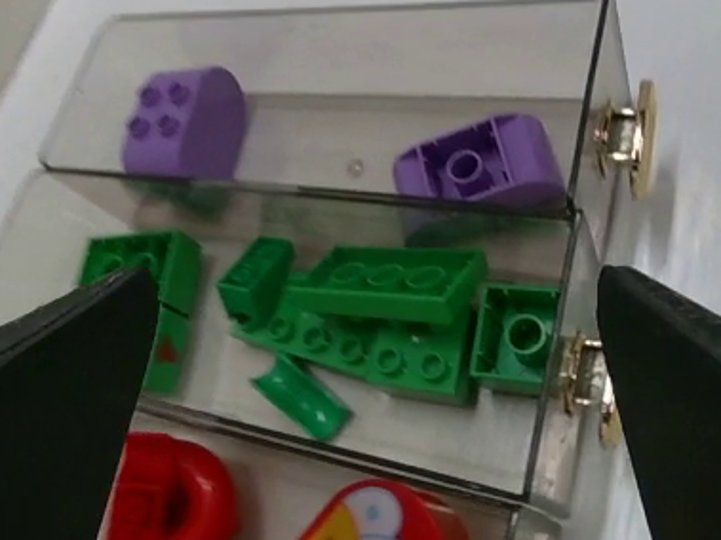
Query: Quick sanity check: is the red lego seen at <172, 525> closer than 40 centimetres to the end effector tips? Return JSON.
Result: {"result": true}
Query: From the wrist camera view, is the purple lego seen at <189, 116> on the gripper's left side? Return JSON.
Result: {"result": true}
Query: Tell the distance of the fingers tips to the green brick seen at <514, 339>. (in centimeters) Return JSON.
Result: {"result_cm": 11.0}
